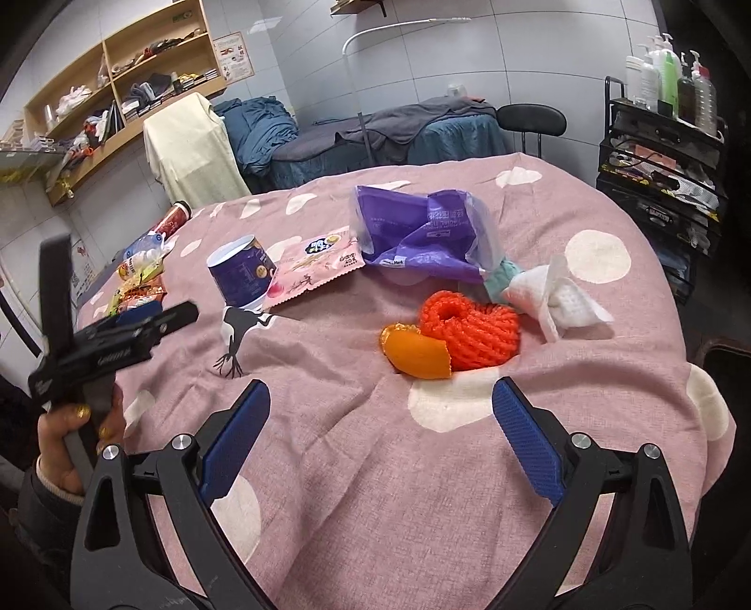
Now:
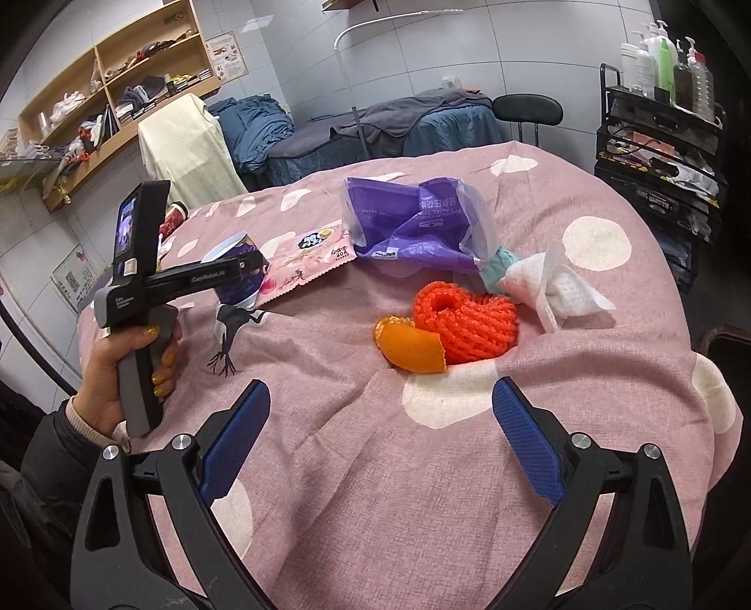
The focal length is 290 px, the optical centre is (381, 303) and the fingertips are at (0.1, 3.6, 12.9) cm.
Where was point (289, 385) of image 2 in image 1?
[298, 387]
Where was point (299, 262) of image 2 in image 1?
[307, 268]
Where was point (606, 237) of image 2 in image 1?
[607, 251]
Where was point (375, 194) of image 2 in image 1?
[384, 202]
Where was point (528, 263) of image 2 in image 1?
[531, 274]
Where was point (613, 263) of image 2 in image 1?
[613, 276]
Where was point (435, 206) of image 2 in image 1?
[443, 217]
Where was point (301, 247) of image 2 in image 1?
[308, 252]
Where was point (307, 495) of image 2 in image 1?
[317, 495]
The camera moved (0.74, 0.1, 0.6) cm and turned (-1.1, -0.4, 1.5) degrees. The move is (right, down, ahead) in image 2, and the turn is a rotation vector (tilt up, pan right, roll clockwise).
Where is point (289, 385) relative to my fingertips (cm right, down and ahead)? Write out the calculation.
In image 1: (298, 387)
Lens distortion: small
Without the rotation = (298, 387) rotated by (1.1, 0.4, -1.5) degrees = (303, 383)
Shift in x = 303 - 289 = 14 px
Pixels from centre = 303 - 381 = -78 px
Depth = (focal length * move right - pixels from centre * move ahead) / shift = (290 * 0.74 - (-78) * 0.6) / 14 = (214.6 - (-46.8)) / 14 = 261.4 / 14 = 18.7 cm
Right of the camera ≈ -6.3 cm
Down from the camera ≈ 5.7 cm
Offset = (right, down, depth) - fingertips = (-6.3, 5.7, 18.7) - (0.1, 3.6, 12.9) = (-6.4, 2.1, 5.8) cm
If I closed now, would that point be between the fingertips? no
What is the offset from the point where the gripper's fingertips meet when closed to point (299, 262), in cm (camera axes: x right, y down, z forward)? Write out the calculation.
In image 1: (307, 268)
Lens distortion: small
Without the rotation = (307, 268) rotated by (1.1, 0.4, -1.5) degrees = (308, 264)
Shift in x = 308 - 299 = 9 px, too small to triangulate
Depth by eye ≈ 25.8 cm
Right of the camera ≈ -7.5 cm
Down from the camera ≈ -3.7 cm
Offset = (right, down, depth) - fingertips = (-7.5, -3.7, 25.8) - (0.1, 3.6, 12.9) = (-7.6, -7.3, 12.9) cm
If I closed now, would that point be between the fingertips? no
